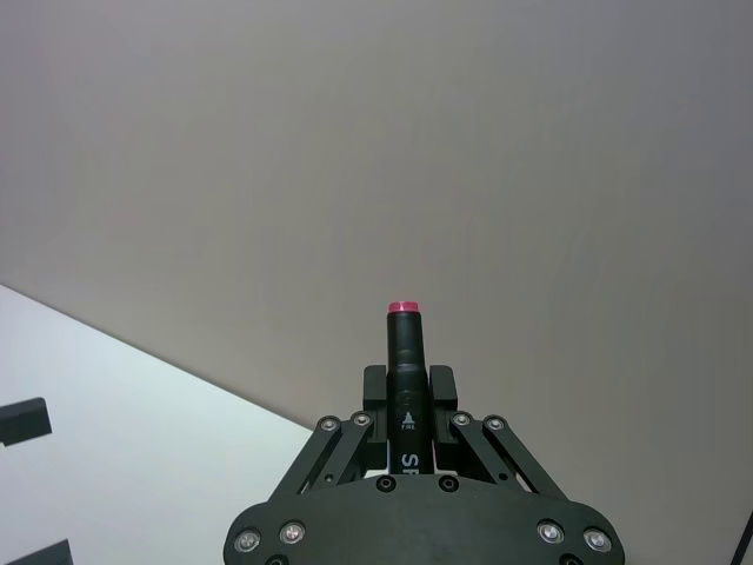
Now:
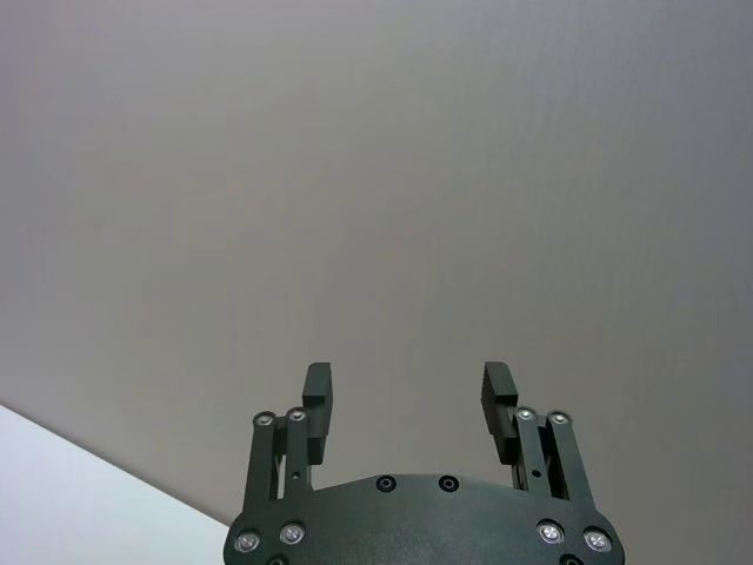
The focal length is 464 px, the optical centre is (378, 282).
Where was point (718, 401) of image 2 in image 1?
[712, 286]
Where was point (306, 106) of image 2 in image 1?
[301, 32]
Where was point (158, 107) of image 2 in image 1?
[173, 53]
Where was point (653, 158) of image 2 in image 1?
[645, 38]
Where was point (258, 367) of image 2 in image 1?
[292, 285]
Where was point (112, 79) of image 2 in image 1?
[130, 30]
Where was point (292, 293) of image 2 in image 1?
[312, 216]
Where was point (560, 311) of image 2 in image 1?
[555, 210]
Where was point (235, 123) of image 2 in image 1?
[242, 58]
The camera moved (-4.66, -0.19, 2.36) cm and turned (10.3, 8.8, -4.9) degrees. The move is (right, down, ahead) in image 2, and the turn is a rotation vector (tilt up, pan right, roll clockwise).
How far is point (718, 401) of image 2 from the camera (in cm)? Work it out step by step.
Same point in image 1: (712, 286)
Lens distortion: small
With the camera's turn undone = (712, 286) rotated by (-10.3, -8.8, 4.9) degrees = (615, 390)
Disparity in x = 615 − 718 = -103 px
Pixels from centre = 615 − 378 = 237 px
Depth = (focal length × move right − pixels from centre × move ahead) ÷ disparity = (464 × (-4.66) − 237 × 2.36) ÷ (-103) = (-2162.24 − 559.32) ÷ (-103) = -2721.56 ÷ (-103) = 26.4 cm
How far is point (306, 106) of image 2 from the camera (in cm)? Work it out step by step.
Same point in image 1: (301, 32)
Lens distortion: small
With the camera's turn undone = (301, 32) rotated by (-10.3, -8.8, 4.9) degrees = (252, 117)
Disparity in x = 252 − 306 = -54 px
Pixels from centre = 252 − 378 = -126 px
Depth = (focal length × move right − pixels from centre × move ahead) ÷ disparity = (464 × (-4.66) − (-126) × 2.36) ÷ (-54) = (-2162.24 − (-297.36)) ÷ (-54) = -1864.88 ÷ (-54) = 34.5 cm
